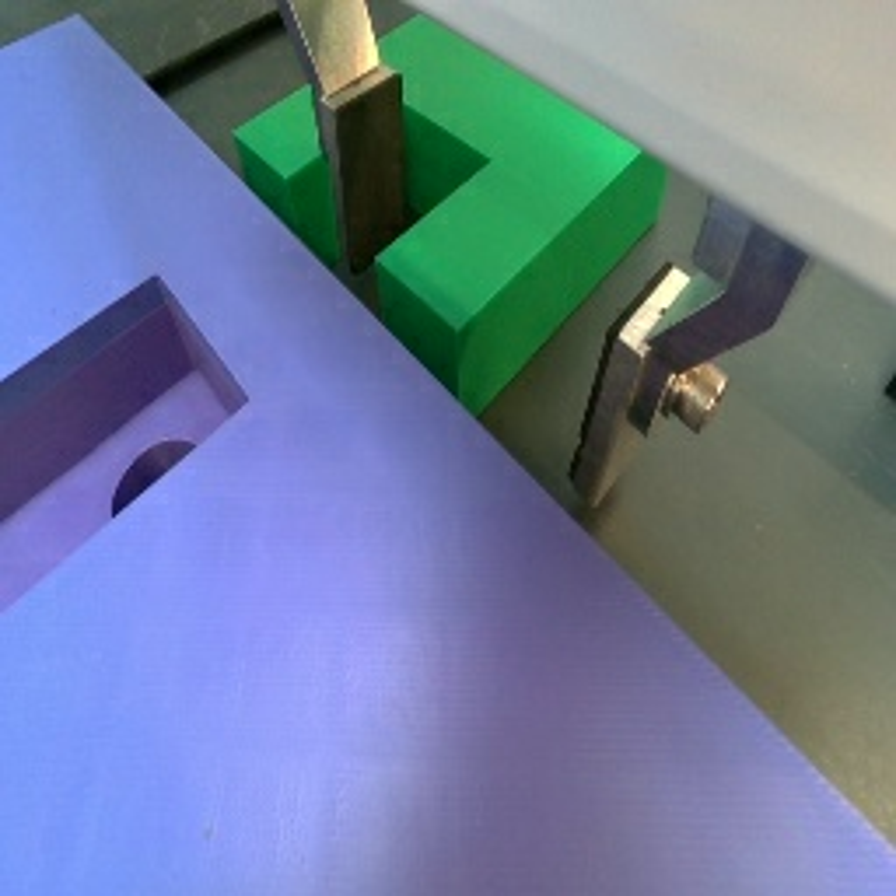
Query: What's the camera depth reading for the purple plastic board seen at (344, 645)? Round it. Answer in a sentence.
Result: The purple plastic board seen at (344, 645) has a depth from the camera of 7 centimeters.
